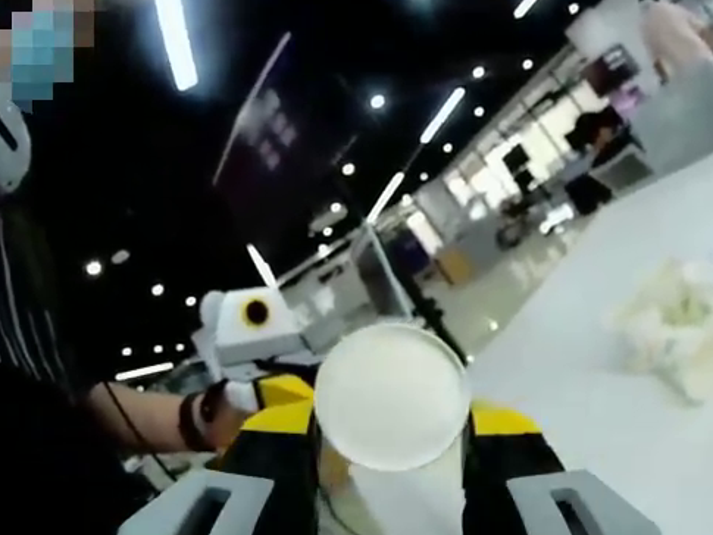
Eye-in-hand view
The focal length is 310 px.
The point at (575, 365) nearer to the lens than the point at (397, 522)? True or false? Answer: false
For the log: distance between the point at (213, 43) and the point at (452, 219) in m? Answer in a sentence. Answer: As the crow flies, the point at (213, 43) to the point at (452, 219) is 4.45 m.
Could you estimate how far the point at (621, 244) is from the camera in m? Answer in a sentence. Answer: Relative to the camera, the point at (621, 244) sits at a depth of 0.56 m.
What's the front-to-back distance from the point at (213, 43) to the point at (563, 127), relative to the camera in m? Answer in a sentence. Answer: The depth gap between the point at (213, 43) and the farther point at (563, 127) is 2.26 m.
